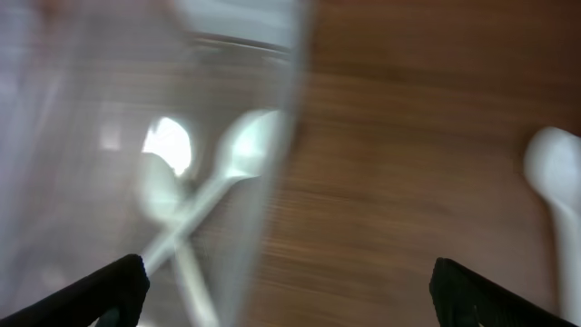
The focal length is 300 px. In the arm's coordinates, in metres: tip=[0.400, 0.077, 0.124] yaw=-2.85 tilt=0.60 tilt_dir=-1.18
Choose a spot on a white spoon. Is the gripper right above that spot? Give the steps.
White spoon: at (554, 151)
Going straight down, the gripper lands at: (300, 236)
Offset right in the image ≈ 0.180 m
Offset up in the image ≈ 0.062 m
Image right, in the arm's axes = (cos(yaw), sin(yaw)) = (cos(-2.85), sin(-2.85)) = (-0.958, -0.287)
Image up, in the arm's axes = (-sin(yaw), cos(yaw)) = (0.287, -0.958)
Move = offset right * image right + offset up * image up = 0.180 * (-0.958, -0.287) + 0.062 * (0.287, -0.958) = (-0.155, -0.111) m
Goal = tip + move = (0.400, 0.077) + (-0.155, -0.111) = (0.245, -0.034) m
Length of the move = sqrt((-0.155)^2 + (-0.111)^2) = 0.191 m
Lined up (within 0.02 m)? 0.191 >= 0.02, so no
